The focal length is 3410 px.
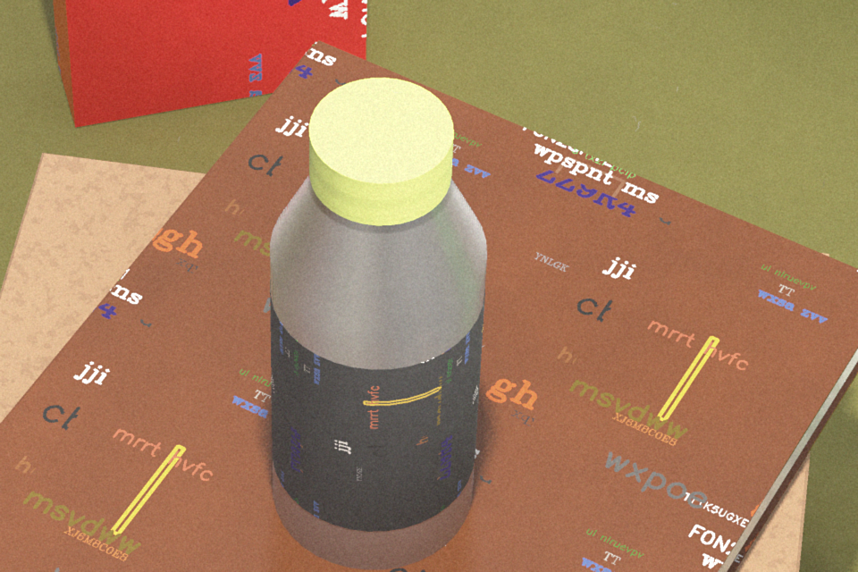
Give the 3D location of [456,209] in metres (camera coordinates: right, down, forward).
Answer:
(0.006, -0.016, 0.723)

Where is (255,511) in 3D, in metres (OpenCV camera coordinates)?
(-0.041, 0.053, 0.796)

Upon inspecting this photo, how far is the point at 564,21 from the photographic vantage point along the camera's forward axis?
105.6cm

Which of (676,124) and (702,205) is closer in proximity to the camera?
(702,205)

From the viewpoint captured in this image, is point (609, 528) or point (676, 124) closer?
point (609, 528)

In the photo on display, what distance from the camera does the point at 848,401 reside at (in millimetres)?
961

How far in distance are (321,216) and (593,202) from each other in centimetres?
16.0

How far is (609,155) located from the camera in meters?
1.02

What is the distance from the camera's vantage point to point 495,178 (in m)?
0.87

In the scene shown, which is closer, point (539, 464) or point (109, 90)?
point (539, 464)

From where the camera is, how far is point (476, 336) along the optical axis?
0.74 metres

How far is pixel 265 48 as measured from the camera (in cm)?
101.6

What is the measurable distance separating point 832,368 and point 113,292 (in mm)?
177

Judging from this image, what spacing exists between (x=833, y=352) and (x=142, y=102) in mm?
272

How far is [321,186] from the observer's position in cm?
70.8

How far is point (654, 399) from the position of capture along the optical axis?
0.82 meters

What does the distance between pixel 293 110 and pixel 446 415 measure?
15.3 cm
